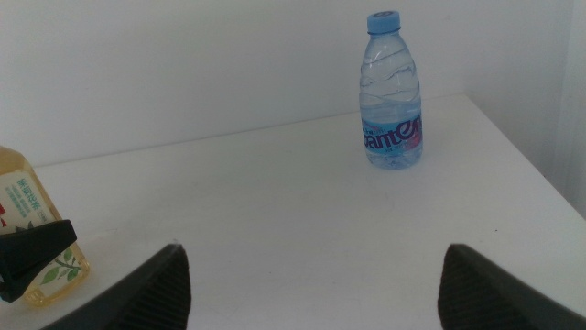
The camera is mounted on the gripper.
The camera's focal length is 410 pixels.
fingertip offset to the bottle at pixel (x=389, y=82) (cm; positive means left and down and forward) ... (-9.2, -0.7, +33.0)
